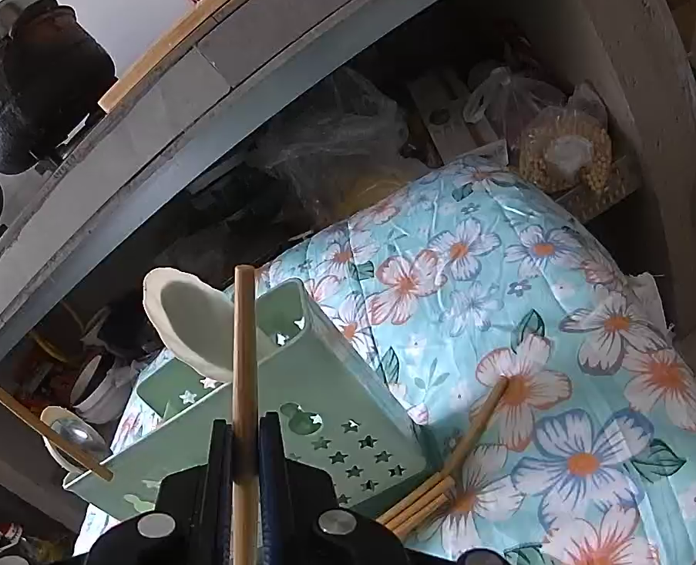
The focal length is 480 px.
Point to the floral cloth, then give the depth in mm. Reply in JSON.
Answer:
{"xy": [594, 425], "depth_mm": 219}

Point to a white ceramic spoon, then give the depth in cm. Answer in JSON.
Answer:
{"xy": [189, 321], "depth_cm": 22.0}

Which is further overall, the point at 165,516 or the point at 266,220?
the point at 266,220

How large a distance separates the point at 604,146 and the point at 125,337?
42.03 inches

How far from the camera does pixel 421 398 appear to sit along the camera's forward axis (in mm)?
318

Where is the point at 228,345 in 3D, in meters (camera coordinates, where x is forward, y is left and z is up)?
(0.226, 0.058, -0.031)

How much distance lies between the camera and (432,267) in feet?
1.30

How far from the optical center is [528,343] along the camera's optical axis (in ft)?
0.93

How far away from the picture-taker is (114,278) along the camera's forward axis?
3.829 feet

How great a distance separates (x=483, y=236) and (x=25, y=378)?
3.666 feet

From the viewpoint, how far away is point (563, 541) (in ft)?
0.63

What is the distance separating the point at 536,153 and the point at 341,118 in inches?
10.28

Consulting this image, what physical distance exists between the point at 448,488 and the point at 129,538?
211 millimetres

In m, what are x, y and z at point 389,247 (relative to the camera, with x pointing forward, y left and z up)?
(0.440, -0.039, 0.032)

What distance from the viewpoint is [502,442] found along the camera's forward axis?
10.00 inches

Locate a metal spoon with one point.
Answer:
(74, 433)

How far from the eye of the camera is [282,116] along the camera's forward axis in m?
0.61

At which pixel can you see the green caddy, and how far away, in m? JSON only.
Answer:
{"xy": [324, 418], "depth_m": 0.221}

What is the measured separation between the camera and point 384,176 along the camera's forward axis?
0.69 meters

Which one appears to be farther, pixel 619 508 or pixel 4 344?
pixel 4 344

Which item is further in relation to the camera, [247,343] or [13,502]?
[13,502]
